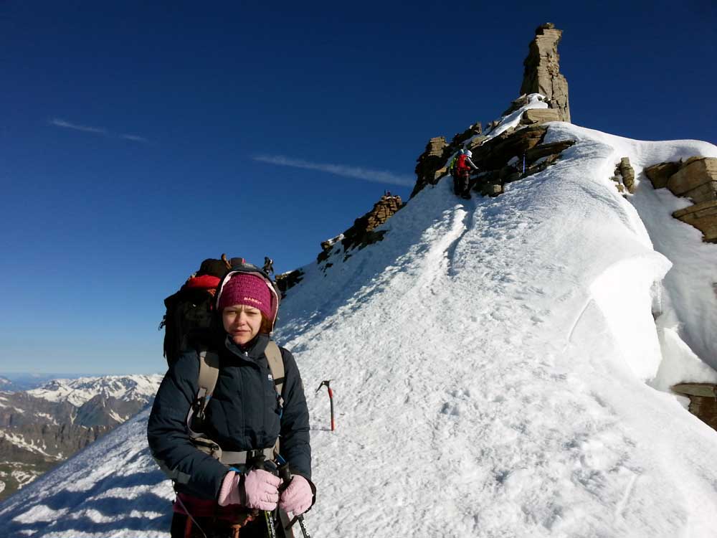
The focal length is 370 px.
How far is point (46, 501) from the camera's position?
8.05m

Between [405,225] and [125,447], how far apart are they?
728 inches

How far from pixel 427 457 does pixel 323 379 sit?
493cm

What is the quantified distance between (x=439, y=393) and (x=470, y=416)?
3.66ft

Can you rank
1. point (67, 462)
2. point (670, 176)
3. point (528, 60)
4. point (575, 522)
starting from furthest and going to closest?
1. point (528, 60)
2. point (670, 176)
3. point (67, 462)
4. point (575, 522)

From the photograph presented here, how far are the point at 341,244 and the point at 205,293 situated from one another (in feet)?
102

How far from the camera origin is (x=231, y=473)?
2746mm

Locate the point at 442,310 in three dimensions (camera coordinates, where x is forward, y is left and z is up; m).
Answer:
(12.55, -2.84, -1.39)

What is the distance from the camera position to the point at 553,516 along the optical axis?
16.9 feet

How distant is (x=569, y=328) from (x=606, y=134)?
1878cm

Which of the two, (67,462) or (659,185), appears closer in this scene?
(67,462)

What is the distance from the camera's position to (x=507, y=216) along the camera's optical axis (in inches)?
698

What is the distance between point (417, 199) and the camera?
89.8 feet

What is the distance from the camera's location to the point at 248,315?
132 inches

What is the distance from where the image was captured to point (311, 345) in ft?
46.4

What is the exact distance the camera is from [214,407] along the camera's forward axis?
3098mm

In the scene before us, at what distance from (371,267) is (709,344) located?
45.7ft

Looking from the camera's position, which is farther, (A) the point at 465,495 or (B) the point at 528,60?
(B) the point at 528,60

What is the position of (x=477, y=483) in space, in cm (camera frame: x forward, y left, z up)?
(596, -191, -343)

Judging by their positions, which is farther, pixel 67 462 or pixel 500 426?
pixel 67 462

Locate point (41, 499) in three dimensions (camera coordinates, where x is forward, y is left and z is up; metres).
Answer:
(8.26, 7.03, -5.10)

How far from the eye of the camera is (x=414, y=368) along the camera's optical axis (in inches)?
391

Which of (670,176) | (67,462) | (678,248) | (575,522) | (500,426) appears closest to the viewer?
(575,522)
